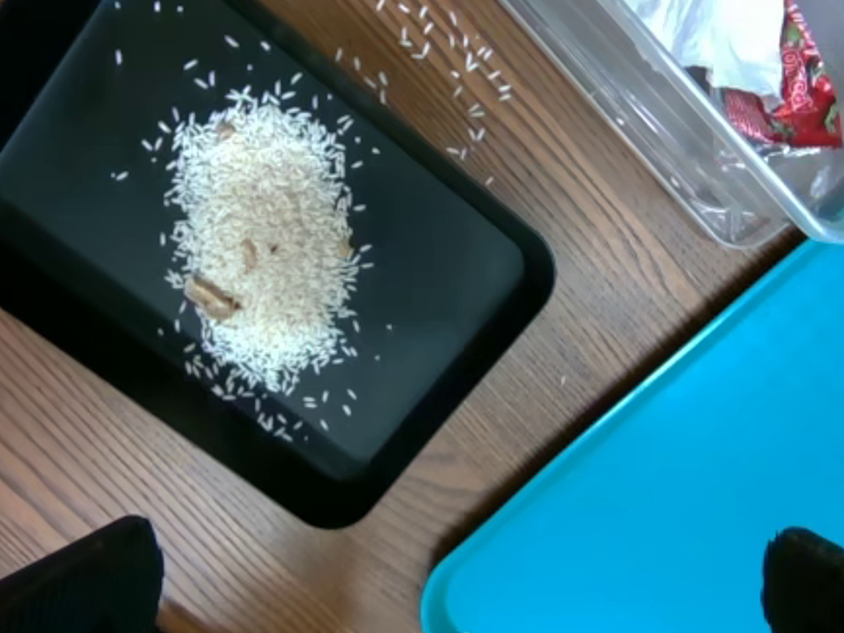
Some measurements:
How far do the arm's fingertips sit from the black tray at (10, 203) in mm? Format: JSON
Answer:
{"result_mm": 342}
